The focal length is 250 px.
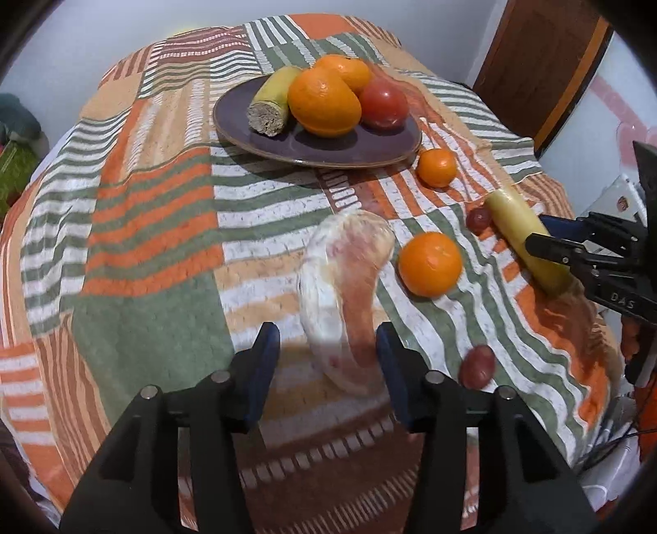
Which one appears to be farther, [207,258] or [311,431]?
[207,258]

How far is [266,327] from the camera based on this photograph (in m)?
0.107

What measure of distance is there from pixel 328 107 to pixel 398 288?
0.428ft

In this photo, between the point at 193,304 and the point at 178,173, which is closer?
the point at 193,304

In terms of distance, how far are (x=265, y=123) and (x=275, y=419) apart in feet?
0.650

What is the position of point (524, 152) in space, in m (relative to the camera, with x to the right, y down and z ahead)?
(0.276, -0.160, 0.253)

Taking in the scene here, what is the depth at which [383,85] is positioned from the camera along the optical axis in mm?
185

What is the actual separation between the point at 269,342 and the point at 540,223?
21.4cm

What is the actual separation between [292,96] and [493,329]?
0.693 ft

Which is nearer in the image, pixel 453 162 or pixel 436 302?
pixel 436 302

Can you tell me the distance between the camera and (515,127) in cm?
131.6

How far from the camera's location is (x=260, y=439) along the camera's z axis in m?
0.094

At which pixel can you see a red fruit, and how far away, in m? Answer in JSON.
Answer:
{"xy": [384, 105], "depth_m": 0.186}

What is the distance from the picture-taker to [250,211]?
155 millimetres

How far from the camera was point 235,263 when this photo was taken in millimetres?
137

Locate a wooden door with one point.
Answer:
(546, 70)

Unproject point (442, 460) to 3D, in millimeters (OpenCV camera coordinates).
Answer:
(26, 46, 42)

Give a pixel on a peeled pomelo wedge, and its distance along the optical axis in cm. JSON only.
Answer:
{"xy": [347, 288], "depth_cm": 11.7}

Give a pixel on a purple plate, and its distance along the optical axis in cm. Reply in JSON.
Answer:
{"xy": [370, 152], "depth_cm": 18.6}

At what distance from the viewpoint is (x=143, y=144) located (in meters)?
0.172

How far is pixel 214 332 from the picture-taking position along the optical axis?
11.8 centimetres
